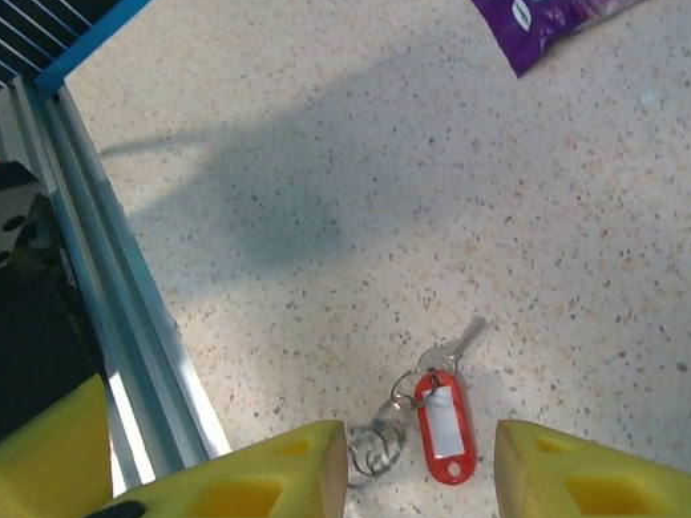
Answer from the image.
Q: Okay, and how long is the red-tagged key at 447,434? Roughly is fine.
A: around 2 in
Q: Could a parallel gripper set to 0.4 in close around the red-tagged key at 447,434?
A: nope
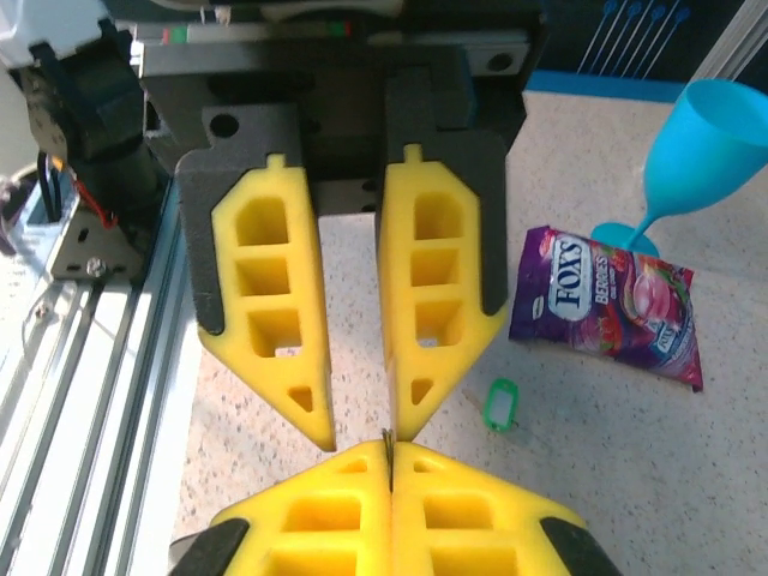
Q: Could a parallel gripper set to 13 in close around the packet at 598,299?
A: yep
